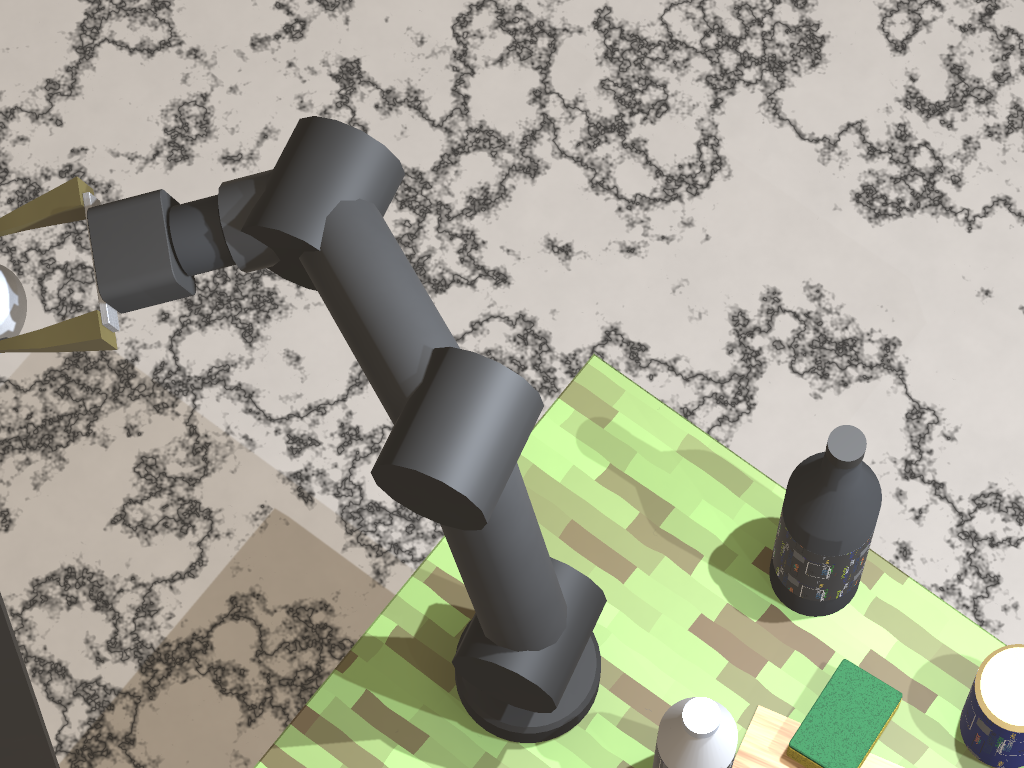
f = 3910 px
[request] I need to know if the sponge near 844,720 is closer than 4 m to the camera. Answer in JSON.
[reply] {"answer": true}
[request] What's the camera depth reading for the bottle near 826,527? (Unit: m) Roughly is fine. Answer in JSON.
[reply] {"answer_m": 3.1}
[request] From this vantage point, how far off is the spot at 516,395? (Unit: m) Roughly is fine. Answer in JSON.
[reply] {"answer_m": 2.8}
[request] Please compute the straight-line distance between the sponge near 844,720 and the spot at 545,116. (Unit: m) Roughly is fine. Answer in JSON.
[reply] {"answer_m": 1.4}
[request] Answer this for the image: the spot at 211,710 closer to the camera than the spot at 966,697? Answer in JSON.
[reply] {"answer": false}
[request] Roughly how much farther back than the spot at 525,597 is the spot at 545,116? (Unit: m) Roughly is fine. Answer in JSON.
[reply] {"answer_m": 1.5}
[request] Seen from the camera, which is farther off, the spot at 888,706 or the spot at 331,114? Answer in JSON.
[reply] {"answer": "spot at 331,114"}
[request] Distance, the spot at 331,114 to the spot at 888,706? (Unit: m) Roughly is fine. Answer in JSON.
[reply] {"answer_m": 1.5}
